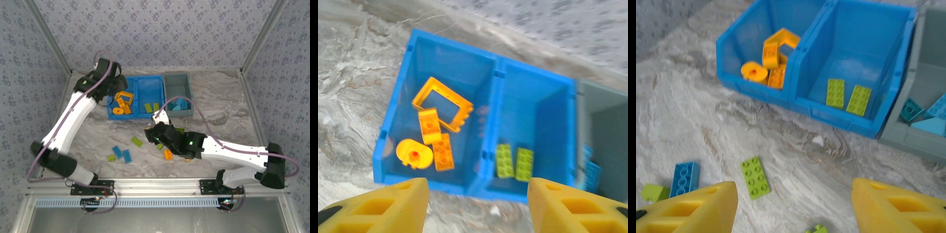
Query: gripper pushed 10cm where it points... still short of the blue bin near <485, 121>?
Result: Yes.
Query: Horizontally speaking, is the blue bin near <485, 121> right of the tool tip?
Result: Yes.
